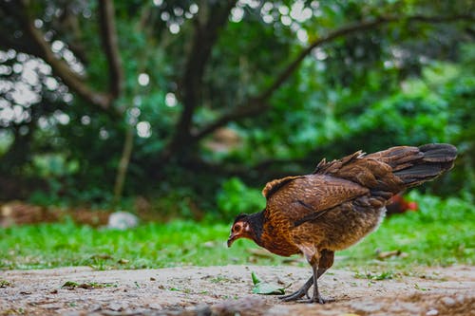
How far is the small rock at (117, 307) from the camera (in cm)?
262.9
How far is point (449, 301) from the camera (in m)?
2.570
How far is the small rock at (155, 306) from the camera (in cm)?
270.1
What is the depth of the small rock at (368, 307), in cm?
255.7
